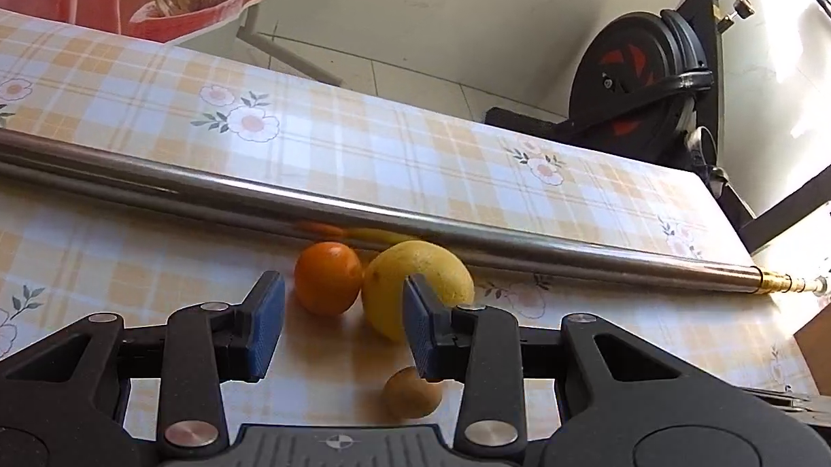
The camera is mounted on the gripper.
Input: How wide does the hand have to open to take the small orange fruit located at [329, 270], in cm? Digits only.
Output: 3.4
